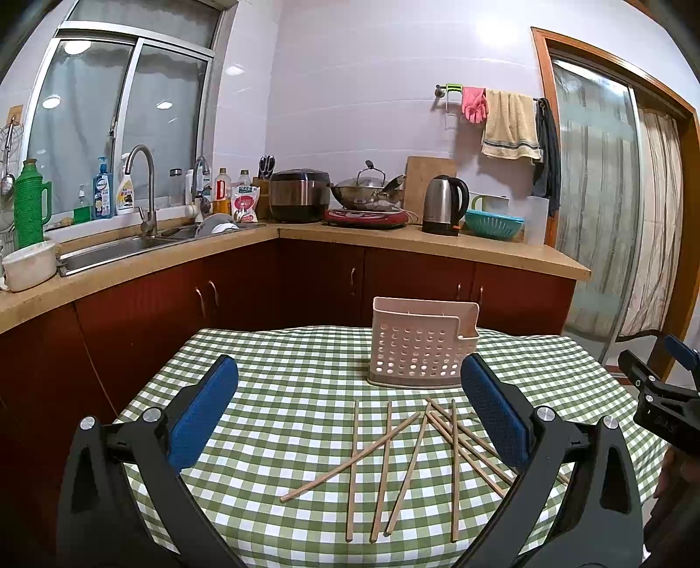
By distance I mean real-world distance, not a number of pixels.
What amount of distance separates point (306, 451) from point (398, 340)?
8.73 inches

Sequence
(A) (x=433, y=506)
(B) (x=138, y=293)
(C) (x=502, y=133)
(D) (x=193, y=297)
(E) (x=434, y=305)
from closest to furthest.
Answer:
(A) (x=433, y=506)
(E) (x=434, y=305)
(B) (x=138, y=293)
(D) (x=193, y=297)
(C) (x=502, y=133)

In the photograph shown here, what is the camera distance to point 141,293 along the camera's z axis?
51.6cm

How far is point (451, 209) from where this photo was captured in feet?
3.10

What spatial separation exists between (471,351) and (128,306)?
29.12 inches

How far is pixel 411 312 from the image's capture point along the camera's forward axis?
1.519ft

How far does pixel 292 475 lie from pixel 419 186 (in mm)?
1297

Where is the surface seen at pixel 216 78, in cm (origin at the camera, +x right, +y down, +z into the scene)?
(-77.8, -118.9, 109.2)

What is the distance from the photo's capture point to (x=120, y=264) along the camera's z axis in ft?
1.49

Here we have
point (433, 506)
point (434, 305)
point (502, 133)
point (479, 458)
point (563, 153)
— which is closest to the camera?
point (433, 506)

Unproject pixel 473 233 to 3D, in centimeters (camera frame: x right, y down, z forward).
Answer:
(53.8, -21.3, 107.7)

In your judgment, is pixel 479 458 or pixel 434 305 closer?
pixel 479 458

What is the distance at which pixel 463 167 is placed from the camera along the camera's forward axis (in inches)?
46.62

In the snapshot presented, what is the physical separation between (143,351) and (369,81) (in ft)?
5.30

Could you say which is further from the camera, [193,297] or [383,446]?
[193,297]

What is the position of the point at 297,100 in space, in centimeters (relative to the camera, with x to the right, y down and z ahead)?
(-33.4, -115.4, 140.4)

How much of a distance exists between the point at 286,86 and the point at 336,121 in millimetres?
495

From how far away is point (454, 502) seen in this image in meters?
0.22

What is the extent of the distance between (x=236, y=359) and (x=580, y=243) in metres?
1.85

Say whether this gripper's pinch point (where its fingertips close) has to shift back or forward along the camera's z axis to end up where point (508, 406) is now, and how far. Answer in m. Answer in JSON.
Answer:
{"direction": "back", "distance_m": 0.057}

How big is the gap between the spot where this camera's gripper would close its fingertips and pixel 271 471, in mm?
264

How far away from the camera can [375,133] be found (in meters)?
1.30

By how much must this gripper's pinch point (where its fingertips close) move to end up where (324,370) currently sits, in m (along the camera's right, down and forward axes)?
(-0.049, 0.133, 0.363)

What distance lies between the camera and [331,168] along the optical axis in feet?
4.76

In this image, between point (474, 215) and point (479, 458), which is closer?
point (479, 458)

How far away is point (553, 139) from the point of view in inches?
33.93

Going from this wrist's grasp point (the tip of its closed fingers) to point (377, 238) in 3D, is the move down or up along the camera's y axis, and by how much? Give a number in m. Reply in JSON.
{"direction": "up", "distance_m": 0.179}
